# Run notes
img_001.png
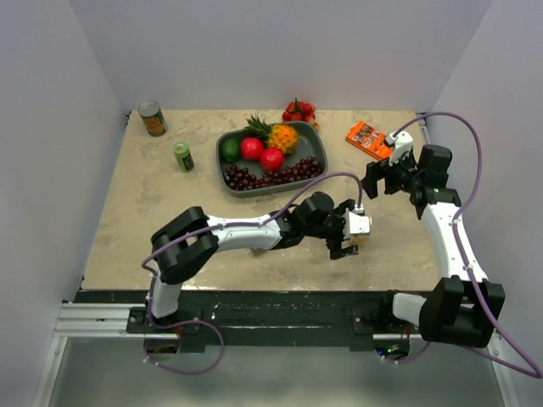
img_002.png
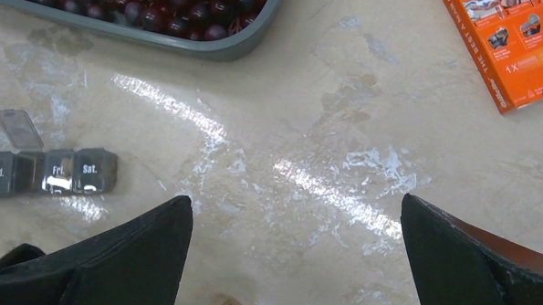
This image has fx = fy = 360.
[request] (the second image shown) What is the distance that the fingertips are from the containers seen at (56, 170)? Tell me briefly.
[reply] The gap is 27.4 centimeters.
